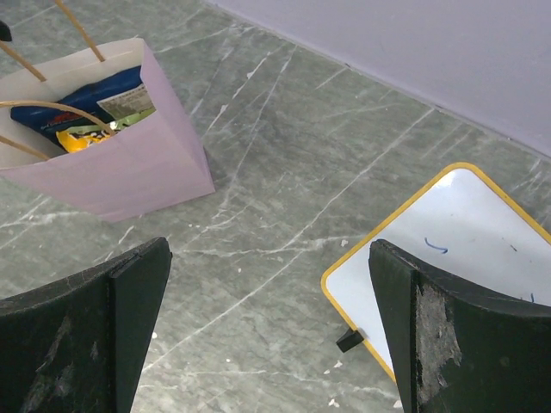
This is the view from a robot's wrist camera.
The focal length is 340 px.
Operator: what depth is point 535,264 at
Give it in millimetres.
Robot: The depth is 301mm.
Operator: If I drew a straight line from point 492,396 to point 535,264, how long would it be in millimetres?
Robot: 299mm
Operator: depth from camera for point 257,396
Give it in millimetres.
Robot: Close to 390mm.
Operator: Measured from the camera, is point 296,328 farther than point 21,125?
Robot: Yes
Operator: Depth estimate for point 492,396, please. Give it in millimetres.
Robot: The camera is 67mm from point 492,396.
Operator: For this image, determine the depth of point 66,70. Give it in millimetres.
Robot: Its depth is about 313mm.
Operator: What is the distance between point 21,125 and point 300,163, measured point to point in millimetres?
Robot: The distance is about 323mm.
Operator: please estimate depth for point 300,163
Give it in millimetres.
Robot: Roughly 487mm from the viewpoint.
